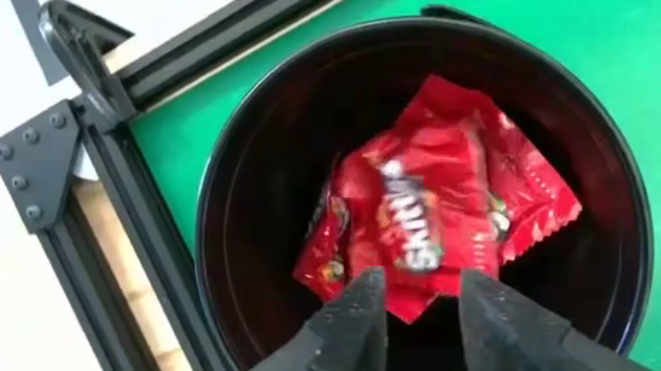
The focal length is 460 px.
- Kindly provide the distance between the red packets at (414, 203) and the surface at (134, 209). Reply in plain English.
- Estimated: 0.178 metres.
- distance from camera to the red packets at (414, 203)? Reply in plain English.
- Depth: 0.189 metres.
- How far is the surface at (34, 80) from where the picture was taken? Reply in plain English.
- Looks like 0.323 metres.
- I'd like the distance from the camera to the surface at (134, 209). Reply in plain English.
- The surface at (134, 209) sits about 0.285 metres away.
- is the surface at (529, 206) more distant from the lens than the surface at (327, 323)
Yes or no?
- yes
- Between the surface at (223, 248) and the surface at (354, 213), which is nearer the lens? Reply in plain English.
- Pretty sure it's the surface at (223, 248).
